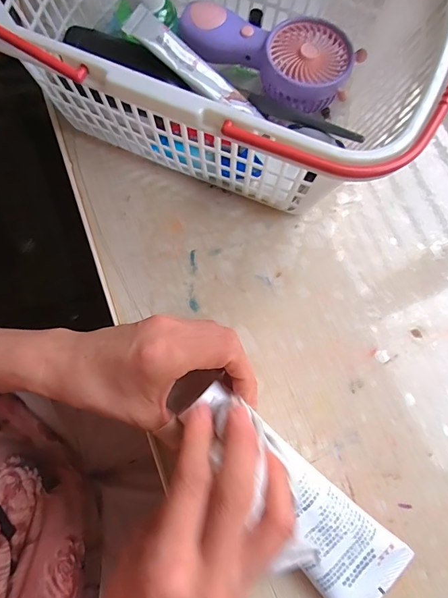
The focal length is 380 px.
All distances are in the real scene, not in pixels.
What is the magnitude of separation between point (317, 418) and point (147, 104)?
9.04 inches

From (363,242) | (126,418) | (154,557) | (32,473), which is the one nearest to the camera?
(154,557)

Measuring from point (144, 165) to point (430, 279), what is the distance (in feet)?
0.82

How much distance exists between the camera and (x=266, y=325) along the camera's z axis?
290mm

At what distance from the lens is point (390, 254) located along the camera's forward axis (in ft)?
1.01

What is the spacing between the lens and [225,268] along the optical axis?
29.8cm

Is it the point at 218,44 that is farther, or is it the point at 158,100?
the point at 218,44

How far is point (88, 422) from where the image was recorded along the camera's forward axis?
0.43m

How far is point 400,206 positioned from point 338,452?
0.655 feet

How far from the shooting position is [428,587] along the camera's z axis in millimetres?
254

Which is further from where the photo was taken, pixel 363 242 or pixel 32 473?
pixel 32 473

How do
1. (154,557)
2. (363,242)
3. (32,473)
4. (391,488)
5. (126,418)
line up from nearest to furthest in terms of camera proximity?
(154,557) → (126,418) → (391,488) → (363,242) → (32,473)

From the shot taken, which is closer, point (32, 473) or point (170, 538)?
point (170, 538)

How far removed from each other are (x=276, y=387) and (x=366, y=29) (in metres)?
0.28

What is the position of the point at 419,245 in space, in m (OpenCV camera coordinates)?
(0.158, -0.043, 0.311)

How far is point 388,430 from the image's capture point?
277mm

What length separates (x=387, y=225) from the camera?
312 millimetres

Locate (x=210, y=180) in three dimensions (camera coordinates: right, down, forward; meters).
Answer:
(-0.011, -0.095, 0.302)

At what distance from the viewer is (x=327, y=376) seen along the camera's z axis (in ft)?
0.93

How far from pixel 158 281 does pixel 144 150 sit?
106 mm

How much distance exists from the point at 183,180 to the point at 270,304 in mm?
126

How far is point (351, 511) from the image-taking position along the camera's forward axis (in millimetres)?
243

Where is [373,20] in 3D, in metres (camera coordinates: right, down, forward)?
(0.110, -0.206, 0.280)
